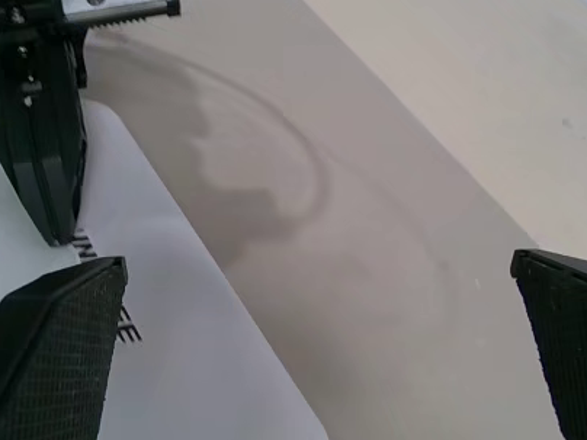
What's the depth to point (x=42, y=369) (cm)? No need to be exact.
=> Roughly 7 centimeters.
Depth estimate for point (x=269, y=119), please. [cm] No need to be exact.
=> Roughly 33 centimeters.
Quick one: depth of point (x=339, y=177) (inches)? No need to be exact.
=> Roughly 12 inches.
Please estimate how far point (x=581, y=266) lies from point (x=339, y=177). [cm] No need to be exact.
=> Roughly 23 centimeters.
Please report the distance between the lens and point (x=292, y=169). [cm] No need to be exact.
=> Roughly 30 centimeters.
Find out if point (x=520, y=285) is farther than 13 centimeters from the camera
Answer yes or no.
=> No.
